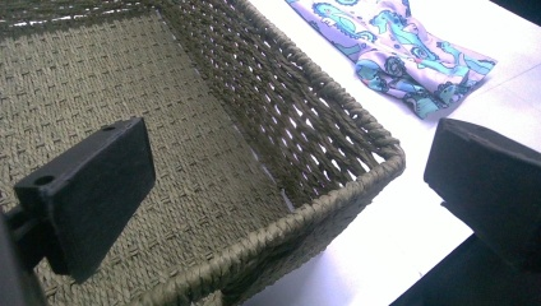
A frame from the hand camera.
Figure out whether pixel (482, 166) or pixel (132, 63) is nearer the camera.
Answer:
pixel (482, 166)
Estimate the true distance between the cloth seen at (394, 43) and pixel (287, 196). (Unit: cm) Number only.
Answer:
26.5
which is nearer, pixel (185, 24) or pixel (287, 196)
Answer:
pixel (287, 196)
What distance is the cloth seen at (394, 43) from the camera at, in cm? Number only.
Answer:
35.9
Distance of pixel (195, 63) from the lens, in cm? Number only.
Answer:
31.2
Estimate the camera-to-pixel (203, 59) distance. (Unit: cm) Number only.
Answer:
28.4
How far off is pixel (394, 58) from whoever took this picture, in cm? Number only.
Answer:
31.5
